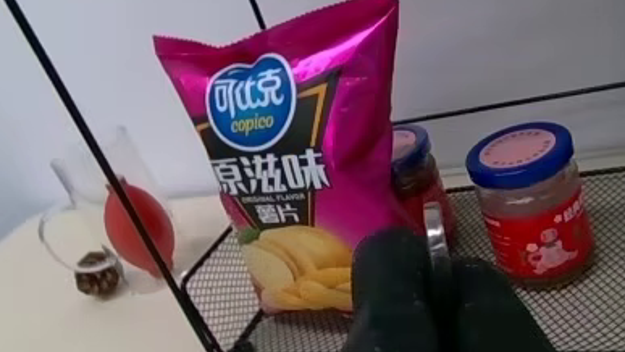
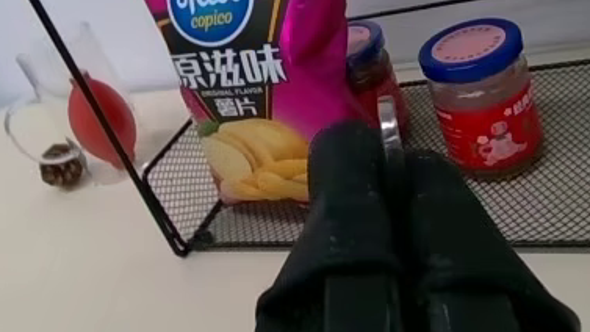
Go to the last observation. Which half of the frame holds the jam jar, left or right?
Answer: Right
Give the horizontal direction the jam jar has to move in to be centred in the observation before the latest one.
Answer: Left
